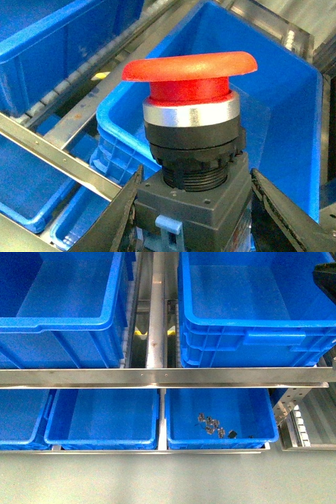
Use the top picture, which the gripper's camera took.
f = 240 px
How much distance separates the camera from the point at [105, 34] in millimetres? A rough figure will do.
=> The range from the camera to the point at [105, 34] is 553 mm.
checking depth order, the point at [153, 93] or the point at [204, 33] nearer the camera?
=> Between the point at [153, 93] and the point at [204, 33], the one closer to the camera is the point at [153, 93].
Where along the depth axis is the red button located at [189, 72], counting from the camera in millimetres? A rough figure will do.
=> From the lens, the red button located at [189, 72] is about 64 mm away.
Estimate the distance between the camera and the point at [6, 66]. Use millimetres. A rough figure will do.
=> Measured from the camera, the point at [6, 66] is 323 mm away.
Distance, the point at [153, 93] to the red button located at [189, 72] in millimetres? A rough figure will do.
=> The direct distance between the point at [153, 93] and the red button located at [189, 72] works out to 17 mm.
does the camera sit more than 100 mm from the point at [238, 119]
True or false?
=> false
